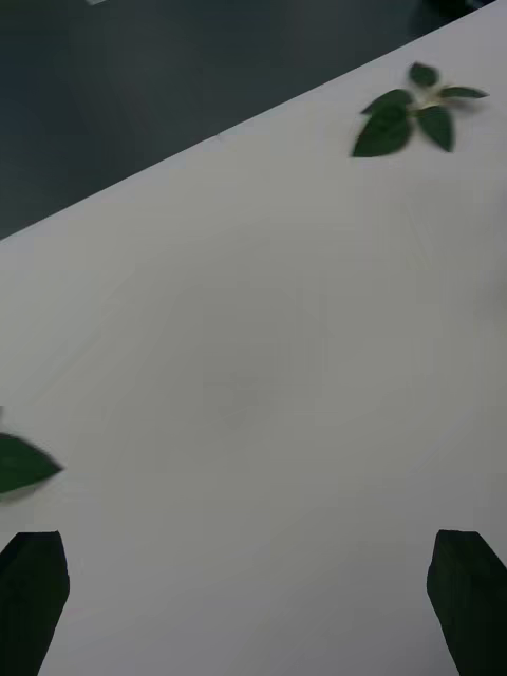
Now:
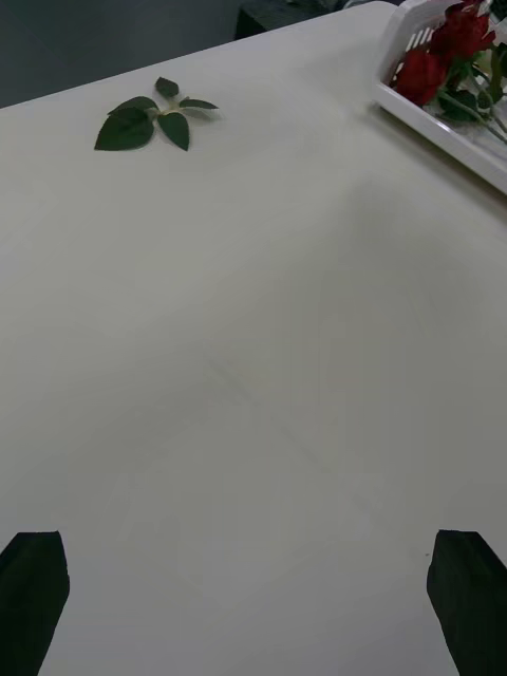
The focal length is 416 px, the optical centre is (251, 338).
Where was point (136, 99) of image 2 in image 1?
[391, 94]
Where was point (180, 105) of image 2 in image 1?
[439, 95]
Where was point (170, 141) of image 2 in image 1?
[431, 140]
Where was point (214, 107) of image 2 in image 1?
[480, 95]
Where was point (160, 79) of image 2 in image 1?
[415, 66]
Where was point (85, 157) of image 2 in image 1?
[340, 167]
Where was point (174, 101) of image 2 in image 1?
[433, 92]
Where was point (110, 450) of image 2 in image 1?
[394, 519]
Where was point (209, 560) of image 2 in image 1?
out of view
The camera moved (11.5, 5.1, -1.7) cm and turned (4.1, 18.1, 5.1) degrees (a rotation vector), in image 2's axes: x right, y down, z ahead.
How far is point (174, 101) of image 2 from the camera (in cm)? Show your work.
Same point in image 1: (433, 92)
Lens distortion: small
Corrected for the turn = (433, 92) rotated by (-4.1, -18.1, -5.1) degrees = (269, 138)
Parallax in x = 269 − 174 = 95 px
Pixels from centre = 269 − 251 = 18 px
Depth = (focal length × move right − pixels from centre × move ahead) ÷ parallax = (416 × 11.5 − 18 × (-1.7)) ÷ 95 = (4784 − (-30.6)) ÷ 95 = 4814.6 ÷ 95 = 50.7 cm
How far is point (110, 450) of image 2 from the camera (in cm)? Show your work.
Same point in image 1: (394, 519)
Lens distortion: small
Corrected for the turn = (394, 519) rotated by (-4.1, -18.1, -5.1) degrees = (276, 536)
Parallax in x = 276 − 110 = 166 px
Pixels from centre = 276 − 251 = 25 px
Depth = (focal length × move right − pixels from centre × move ahead) ÷ parallax = (416 × 11.5 − 25 × (-1.7)) ÷ 166 = (4784 − (-42.5)) ÷ 166 = 4826.5 ÷ 166 = 29.1 cm
